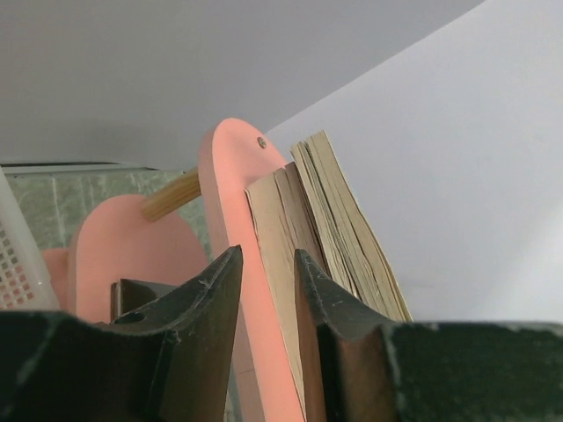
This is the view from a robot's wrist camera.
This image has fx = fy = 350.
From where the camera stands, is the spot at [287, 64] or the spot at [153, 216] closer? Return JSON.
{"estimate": "spot at [153, 216]"}
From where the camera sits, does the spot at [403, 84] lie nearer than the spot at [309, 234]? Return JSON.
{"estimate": false}
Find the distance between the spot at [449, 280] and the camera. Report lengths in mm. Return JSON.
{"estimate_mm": 692}
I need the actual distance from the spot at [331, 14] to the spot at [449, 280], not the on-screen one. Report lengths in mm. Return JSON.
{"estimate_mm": 541}
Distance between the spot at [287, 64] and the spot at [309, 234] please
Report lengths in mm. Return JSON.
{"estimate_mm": 403}
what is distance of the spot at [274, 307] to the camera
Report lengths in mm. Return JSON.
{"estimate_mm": 235}
